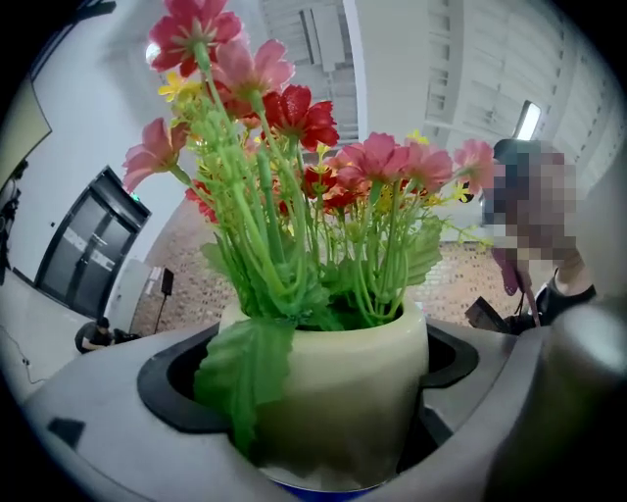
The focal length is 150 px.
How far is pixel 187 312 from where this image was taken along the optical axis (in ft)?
5.471

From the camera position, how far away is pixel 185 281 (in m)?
1.967

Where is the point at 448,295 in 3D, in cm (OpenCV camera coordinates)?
(142.0, 49.4, 126.0)

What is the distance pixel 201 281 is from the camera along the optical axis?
6.297ft

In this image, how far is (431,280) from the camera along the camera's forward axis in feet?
4.564

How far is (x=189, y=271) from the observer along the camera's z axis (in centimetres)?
207.9

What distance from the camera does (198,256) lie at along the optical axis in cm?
222.3

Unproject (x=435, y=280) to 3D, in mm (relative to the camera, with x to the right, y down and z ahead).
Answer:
(1319, 344, 1379)

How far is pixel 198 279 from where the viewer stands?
194.7cm

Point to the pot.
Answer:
(337, 392)

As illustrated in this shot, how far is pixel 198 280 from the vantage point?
6.351ft
